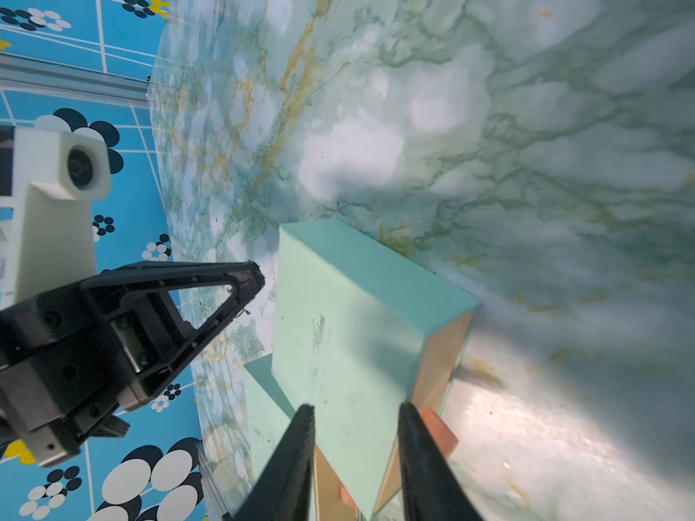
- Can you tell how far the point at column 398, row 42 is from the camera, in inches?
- Depth: 4.7 inches.
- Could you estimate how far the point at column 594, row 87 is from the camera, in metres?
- About 0.076 metres from the camera.
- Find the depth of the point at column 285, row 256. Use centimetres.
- About 14.2 centimetres.
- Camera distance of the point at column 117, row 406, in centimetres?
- 15.3 centimetres, roughly.
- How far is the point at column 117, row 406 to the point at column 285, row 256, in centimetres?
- About 11.6 centimetres, straight-line.
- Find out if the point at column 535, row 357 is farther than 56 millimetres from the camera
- Yes
